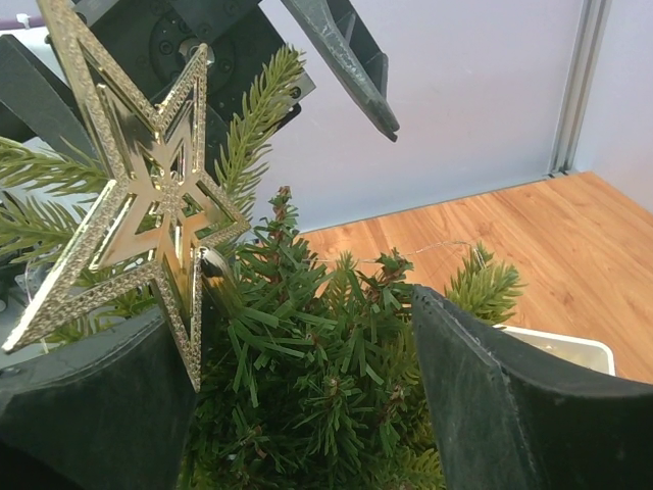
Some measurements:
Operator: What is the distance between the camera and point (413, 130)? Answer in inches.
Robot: About 32.2 in from the camera.
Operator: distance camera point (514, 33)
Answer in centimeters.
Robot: Estimated at 74.4 cm.
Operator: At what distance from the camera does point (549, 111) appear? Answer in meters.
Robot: The depth is 0.845 m.
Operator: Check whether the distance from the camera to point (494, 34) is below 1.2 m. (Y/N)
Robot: Y
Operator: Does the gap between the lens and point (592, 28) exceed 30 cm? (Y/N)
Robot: Y
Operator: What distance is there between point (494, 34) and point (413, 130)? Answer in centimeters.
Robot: 20.6 cm or so.
